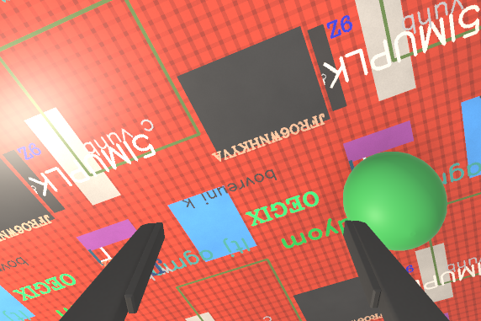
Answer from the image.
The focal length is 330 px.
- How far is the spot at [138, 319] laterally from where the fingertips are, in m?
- 0.120m to the left
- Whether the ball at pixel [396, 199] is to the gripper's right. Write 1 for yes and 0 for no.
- 1
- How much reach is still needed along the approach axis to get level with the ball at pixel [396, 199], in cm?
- 7.1cm
